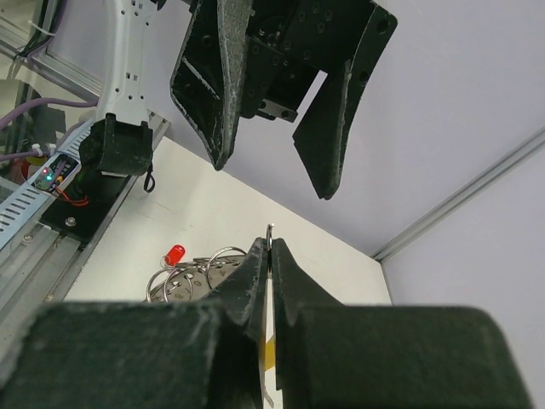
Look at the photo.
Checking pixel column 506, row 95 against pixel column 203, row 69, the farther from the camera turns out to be pixel column 506, row 95.
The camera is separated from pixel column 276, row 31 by 214 millimeters.
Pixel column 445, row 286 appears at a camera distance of 808 millimeters.
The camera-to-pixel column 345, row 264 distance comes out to 869 millimeters.
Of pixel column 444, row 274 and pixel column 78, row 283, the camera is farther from pixel column 444, row 274.
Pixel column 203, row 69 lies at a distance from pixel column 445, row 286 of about 820 millimeters.
